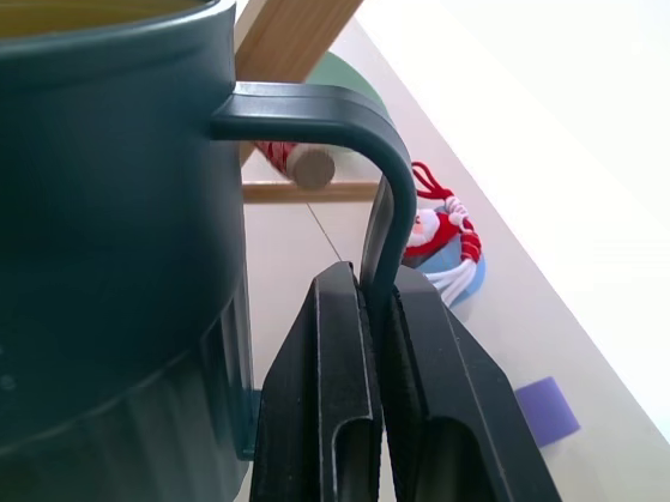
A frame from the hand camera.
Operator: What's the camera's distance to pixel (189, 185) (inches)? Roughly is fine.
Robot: approximately 3 in
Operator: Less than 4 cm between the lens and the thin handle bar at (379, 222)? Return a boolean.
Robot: false
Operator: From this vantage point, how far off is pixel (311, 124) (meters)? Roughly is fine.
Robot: approximately 0.07 m
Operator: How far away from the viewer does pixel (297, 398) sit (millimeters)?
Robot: approximately 63 mm
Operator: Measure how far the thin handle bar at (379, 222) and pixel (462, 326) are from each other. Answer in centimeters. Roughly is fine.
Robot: approximately 2 cm
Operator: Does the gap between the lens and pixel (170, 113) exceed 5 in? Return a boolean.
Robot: false
